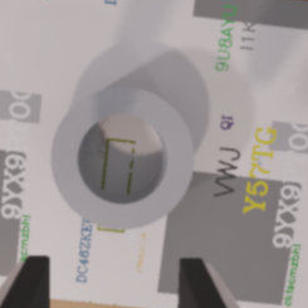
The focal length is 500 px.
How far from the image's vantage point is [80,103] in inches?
6.90

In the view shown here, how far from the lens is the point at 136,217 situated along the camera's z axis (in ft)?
0.59

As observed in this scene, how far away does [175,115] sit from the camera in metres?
0.18

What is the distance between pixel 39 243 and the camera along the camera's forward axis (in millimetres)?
198

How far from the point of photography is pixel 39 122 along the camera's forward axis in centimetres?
19.4

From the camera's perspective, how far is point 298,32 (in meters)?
0.20

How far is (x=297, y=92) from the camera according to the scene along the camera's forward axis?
0.20 m

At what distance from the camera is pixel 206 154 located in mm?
200
